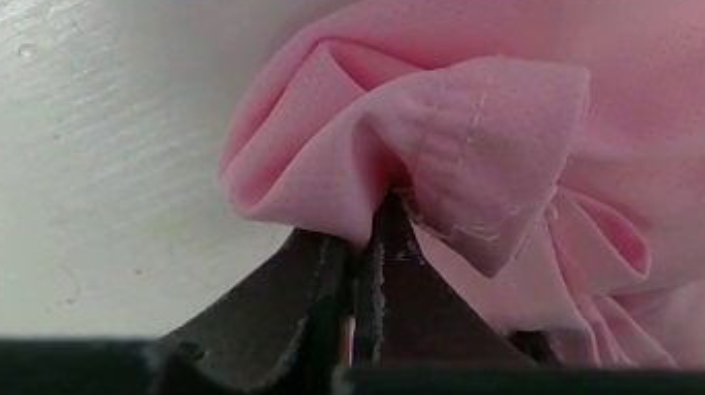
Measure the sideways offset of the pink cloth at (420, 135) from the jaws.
10 mm to the right

